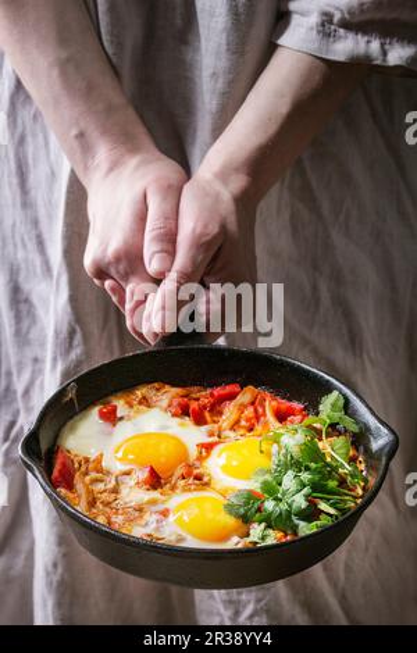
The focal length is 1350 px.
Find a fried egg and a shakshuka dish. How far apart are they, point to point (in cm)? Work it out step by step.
Fried egg: at (135, 439), depth ≈ 92.1 cm
Shakshuka dish: at (210, 464), depth ≈ 91.3 cm
Offset across the image ≈ 5.4 cm
Depth offset = 92.1 - 91.3 = 0.8 cm
Total distance = sqrt(offset across the image^2 + depth offset^2) = sqrt(5.4^2 + 0.8^2) = 5.5 cm
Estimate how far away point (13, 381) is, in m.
1.26
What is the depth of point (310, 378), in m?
0.94
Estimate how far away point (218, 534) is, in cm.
86.2
